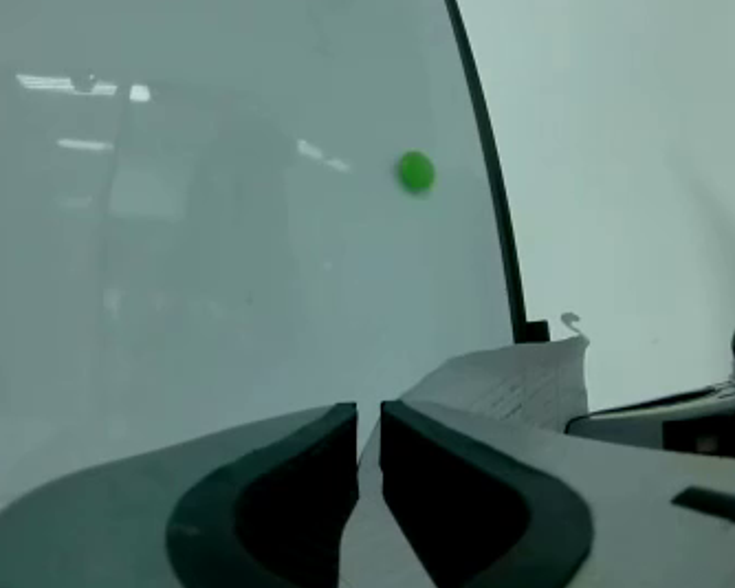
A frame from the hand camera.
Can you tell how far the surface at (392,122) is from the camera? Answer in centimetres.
22.7 cm

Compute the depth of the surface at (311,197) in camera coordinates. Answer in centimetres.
18.5 cm

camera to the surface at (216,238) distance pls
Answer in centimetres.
15.5 cm

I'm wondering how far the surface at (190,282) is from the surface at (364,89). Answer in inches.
7.2 in

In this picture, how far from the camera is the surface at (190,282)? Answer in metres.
0.147 m

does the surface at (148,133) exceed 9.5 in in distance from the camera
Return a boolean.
False

